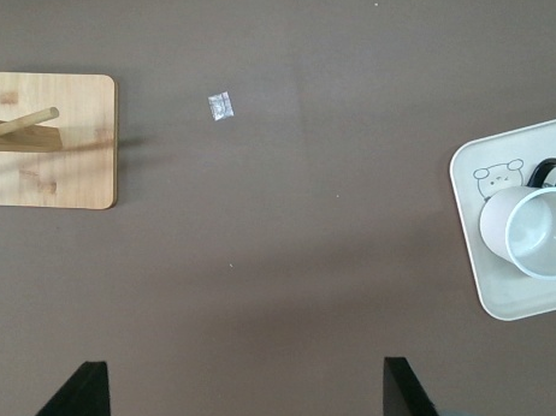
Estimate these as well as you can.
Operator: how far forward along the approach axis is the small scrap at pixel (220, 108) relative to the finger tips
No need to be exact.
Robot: Around 40 centimeters.
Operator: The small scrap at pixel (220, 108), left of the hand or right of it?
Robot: Left.
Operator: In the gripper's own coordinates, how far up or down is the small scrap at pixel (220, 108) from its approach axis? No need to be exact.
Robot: 13 centimeters up.
